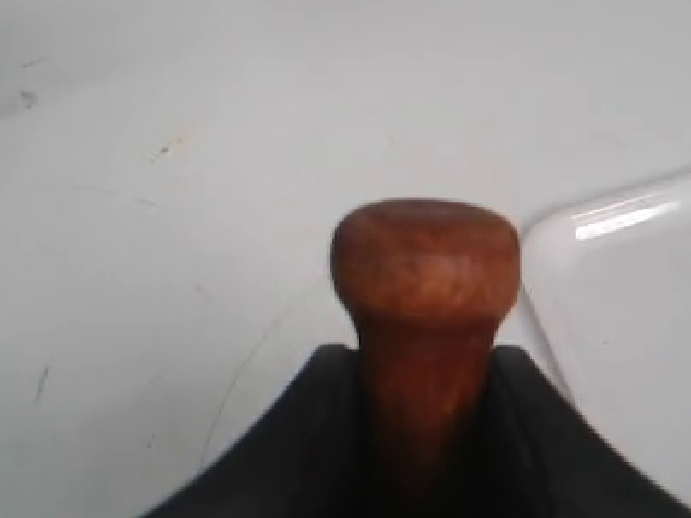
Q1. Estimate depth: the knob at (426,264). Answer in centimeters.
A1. Approximately 10.1 centimetres

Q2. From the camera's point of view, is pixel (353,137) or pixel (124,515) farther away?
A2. Pixel (353,137)

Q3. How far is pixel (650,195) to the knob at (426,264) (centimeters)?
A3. Approximately 26.8 centimetres

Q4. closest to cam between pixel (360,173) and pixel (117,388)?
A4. Pixel (117,388)

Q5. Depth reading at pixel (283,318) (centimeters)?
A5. Approximately 34.9 centimetres

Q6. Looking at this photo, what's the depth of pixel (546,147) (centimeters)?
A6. Approximately 38.1 centimetres

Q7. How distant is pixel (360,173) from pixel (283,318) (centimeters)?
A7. Approximately 8.8 centimetres

